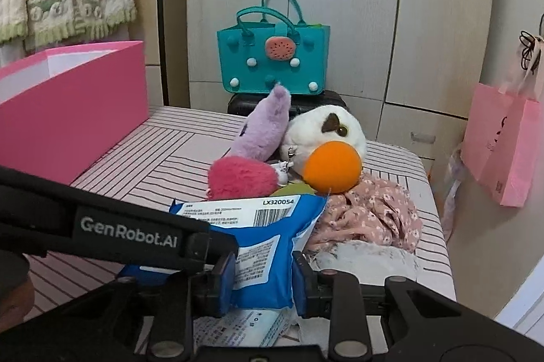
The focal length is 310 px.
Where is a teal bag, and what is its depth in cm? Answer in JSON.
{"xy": [261, 54], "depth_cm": 81.4}
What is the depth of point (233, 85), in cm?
88.4
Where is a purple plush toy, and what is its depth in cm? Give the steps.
Position in the image: (261, 135)
Edge pixels: (248, 116), (283, 136)
Size in pixels = sqrt((283 - 248)**2 + (136 - 116)**2) = 40 px
Actual size ~ 3.8 cm
Distance from the camera = focal length * actual size / size in pixels = 310 * 3.8 / 40 = 29.4 cm
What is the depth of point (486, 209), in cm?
75.9
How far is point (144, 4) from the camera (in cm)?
103.6
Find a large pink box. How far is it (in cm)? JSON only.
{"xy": [45, 115], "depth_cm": 22.3}
